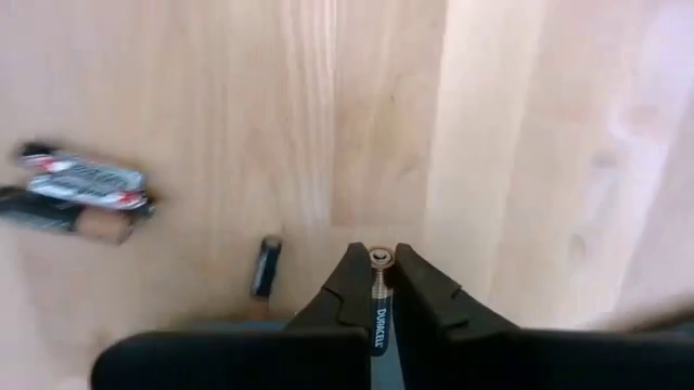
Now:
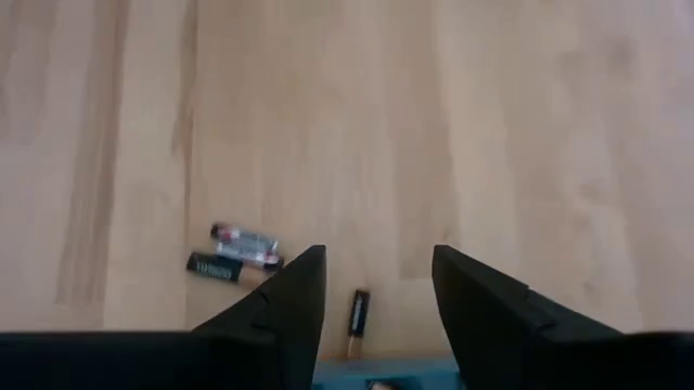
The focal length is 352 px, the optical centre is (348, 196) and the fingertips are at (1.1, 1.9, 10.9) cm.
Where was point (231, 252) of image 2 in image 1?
[61, 192]
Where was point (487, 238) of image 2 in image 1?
[467, 173]
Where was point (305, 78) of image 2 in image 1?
out of view
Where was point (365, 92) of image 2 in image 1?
out of view
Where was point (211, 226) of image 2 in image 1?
[15, 148]
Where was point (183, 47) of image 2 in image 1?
out of view
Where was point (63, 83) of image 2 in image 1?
out of view
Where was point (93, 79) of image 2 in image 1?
out of view
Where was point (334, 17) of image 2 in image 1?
out of view
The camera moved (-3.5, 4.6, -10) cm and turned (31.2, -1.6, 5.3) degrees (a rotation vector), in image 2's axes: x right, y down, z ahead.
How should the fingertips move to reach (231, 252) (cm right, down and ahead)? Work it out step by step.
Same point in image 1: (61, 192)
Lens distortion: small
Corrected for the turn = (61, 192) rotated by (-31.2, 1.6, -5.3) degrees = (37, 434)
Disparity in x = 37 − 231 = -194 px
Pixels from centre = 37 − 348 = -311 px
Depth = (focal length × move right − pixels from centre × move ahead) / disparity = (352 × (-3.5) − (-311) × (-10)) / (-194) = (-1232 − 3110) / (-194) = -4342 / (-194) = 22.4 cm
Right of the camera = (x − centre x) × depth / focal length = (231 − 348) × 22.4 / 352 = -7.4 cm
Down from the camera = (y − centre y) × depth / focal length = (252 − 196) × 22.4 / 352 = 3.6 cm
From the fingertips = (right, down, depth) − fingertips = (-7.4, 3.6, 22.4) − (1.1, 1.9, 10.9) = (-8.5, 1.7, 11.5) cm
Between the fingers? no
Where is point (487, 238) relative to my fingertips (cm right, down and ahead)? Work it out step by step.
Same point in image 1: (467, 173)
Lens distortion: small
Corrected for the turn = (467, 173) rotated by (-31.2, 1.6, -5.3) degrees = (500, 366)
Disparity in y = 366 − 238 = 128 px
Pixels from centre = 366 − 196 = 170 px
Depth = (focal length × move down − pixels from centre × move ahead) / disparity = (352 × 4.6 − 170 × (-10)) / 128 = (1619.2 − (-1700)) / 128 = 3319.2 / 128 = 25.9 cm
Right of the camera = (x − centre x) × depth / focal length = (487 − 348) × 25.9 / 352 = 10.2 cm
Down from the camera = (y − centre y) × depth / focal length = (238 − 196) × 25.9 / 352 = 3.1 cm
From the fingertips = (right, down, depth) − fingertips = (10.2, 3.1, 25.9) − (1.1, 1.9, 10.9) = (9.1, 1.2, 15.0) cm
Between the fingers? no
